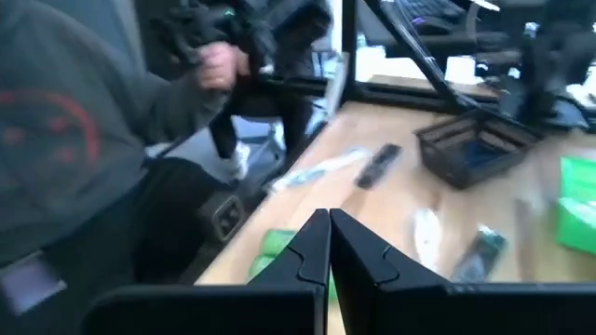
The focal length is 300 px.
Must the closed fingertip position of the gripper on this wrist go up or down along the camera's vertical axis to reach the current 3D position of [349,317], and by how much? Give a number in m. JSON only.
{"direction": "down", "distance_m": 0.020}

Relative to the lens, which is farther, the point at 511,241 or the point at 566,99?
the point at 566,99

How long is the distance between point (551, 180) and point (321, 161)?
331 mm

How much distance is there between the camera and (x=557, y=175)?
0.433 m

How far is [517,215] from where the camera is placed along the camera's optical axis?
379mm

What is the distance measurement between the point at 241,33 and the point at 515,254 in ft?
2.192

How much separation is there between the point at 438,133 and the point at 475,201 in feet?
0.406

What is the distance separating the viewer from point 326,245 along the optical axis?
7.5 centimetres

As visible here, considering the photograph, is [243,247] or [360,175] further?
[360,175]

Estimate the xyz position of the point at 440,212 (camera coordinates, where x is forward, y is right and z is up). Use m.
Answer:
(0.391, 0.176, -0.057)

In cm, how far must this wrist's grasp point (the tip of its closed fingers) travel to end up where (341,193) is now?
32.9

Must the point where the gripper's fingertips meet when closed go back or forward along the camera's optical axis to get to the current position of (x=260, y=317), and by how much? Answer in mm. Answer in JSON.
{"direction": "back", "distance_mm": 74}

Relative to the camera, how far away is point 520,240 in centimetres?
34.7

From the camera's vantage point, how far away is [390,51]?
0.816 m

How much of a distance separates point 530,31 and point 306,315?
0.455 meters

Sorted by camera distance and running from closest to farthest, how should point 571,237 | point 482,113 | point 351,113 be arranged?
point 571,237 < point 482,113 < point 351,113

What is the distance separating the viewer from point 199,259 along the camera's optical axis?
0.355m

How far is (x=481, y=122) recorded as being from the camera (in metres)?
0.503

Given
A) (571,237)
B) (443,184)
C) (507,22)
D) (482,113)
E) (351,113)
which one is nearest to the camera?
(571,237)

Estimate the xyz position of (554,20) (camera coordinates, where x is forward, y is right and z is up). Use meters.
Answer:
(0.348, 0.290, 0.171)

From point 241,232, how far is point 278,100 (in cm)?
47.1

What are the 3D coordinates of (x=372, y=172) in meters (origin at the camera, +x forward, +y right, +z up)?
(0.466, 0.104, -0.006)

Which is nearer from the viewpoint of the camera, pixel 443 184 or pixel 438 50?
pixel 443 184

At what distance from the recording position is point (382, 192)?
43.1cm

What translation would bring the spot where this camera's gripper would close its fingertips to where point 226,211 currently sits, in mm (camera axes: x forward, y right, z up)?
(250, -102, -33)

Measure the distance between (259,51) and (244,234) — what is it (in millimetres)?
495

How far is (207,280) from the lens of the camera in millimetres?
333
